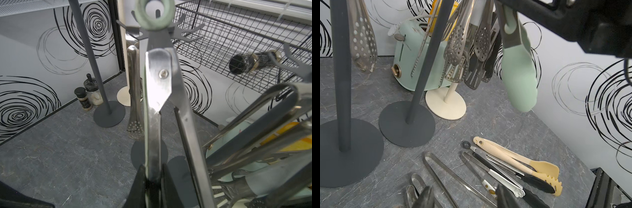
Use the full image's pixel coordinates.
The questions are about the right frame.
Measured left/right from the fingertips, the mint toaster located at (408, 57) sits 0.148 metres to the left.
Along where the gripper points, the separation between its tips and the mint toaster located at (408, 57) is 0.376 metres.
